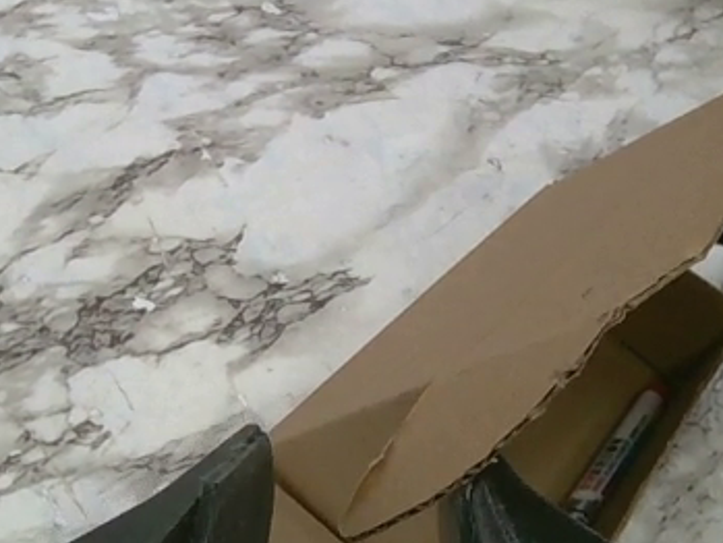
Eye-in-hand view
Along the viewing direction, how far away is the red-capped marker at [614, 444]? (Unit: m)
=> Roughly 0.31 m from the viewpoint.
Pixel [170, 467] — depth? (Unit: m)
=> Roughly 0.28 m.
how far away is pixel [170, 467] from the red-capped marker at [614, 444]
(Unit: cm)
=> It comes to 17 cm.
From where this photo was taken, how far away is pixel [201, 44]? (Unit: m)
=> I'd estimate 0.42 m.
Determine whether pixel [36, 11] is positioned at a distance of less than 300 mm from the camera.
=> No.
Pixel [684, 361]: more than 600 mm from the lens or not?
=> No.
